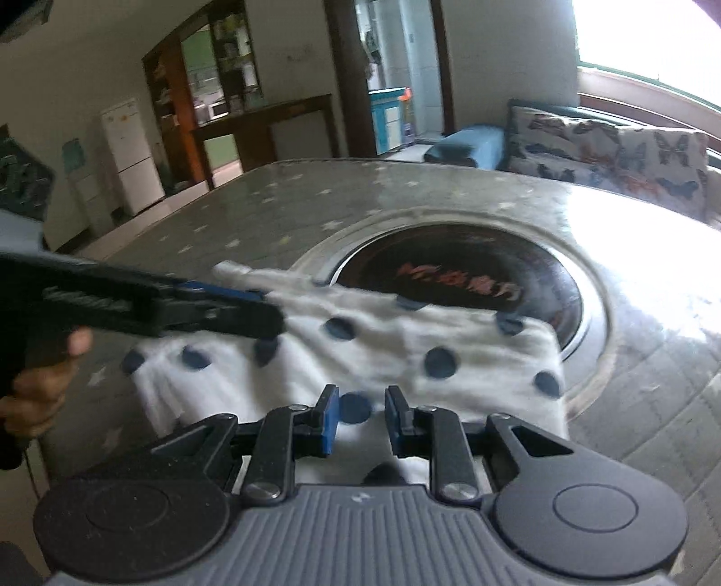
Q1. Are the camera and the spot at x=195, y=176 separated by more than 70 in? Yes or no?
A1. yes

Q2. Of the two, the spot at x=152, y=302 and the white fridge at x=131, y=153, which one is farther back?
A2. I think the white fridge at x=131, y=153.

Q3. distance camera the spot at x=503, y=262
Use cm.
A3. That's 31.3 cm.

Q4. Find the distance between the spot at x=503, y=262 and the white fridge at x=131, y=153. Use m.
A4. About 4.321 m apart.

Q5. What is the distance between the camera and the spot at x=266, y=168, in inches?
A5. It's 29.3 in away.

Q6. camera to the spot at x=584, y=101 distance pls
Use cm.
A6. It's 142.1 cm away.

